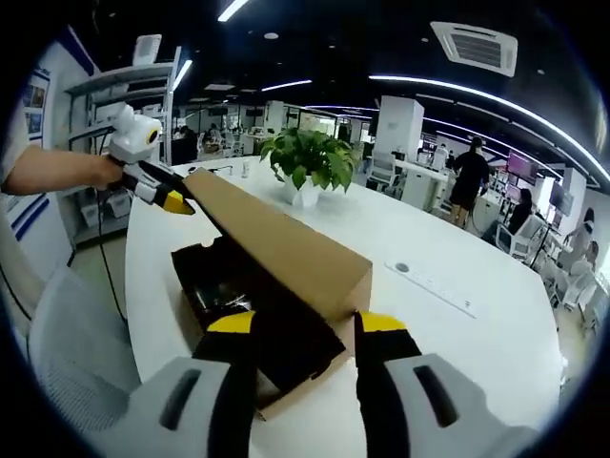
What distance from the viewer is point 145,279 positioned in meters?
0.326

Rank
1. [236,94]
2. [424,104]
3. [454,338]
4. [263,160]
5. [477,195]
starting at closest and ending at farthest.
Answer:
1. [454,338]
2. [263,160]
3. [477,195]
4. [424,104]
5. [236,94]

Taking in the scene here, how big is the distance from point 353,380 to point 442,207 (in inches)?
121.80

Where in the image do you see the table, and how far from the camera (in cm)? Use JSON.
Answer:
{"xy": [457, 334], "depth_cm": 27.6}

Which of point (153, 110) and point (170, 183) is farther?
point (153, 110)

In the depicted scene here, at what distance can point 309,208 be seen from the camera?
0.765 m

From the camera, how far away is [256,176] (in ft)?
3.656

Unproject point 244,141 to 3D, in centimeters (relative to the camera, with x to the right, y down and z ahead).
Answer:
(-199.2, -272.4, 592.8)

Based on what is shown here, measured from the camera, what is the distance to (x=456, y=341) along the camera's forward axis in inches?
10.29

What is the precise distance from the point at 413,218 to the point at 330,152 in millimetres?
473

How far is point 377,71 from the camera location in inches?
125.22

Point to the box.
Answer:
(295, 342)

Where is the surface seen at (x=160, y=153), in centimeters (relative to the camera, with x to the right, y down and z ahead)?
(-162.4, -80.9, 171.0)

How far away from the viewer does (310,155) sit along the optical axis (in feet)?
2.115

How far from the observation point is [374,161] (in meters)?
3.268

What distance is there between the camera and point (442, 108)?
4049 mm

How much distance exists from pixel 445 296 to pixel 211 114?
7.463 metres

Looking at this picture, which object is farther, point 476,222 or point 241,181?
point 476,222

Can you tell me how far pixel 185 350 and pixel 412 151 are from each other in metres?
6.106
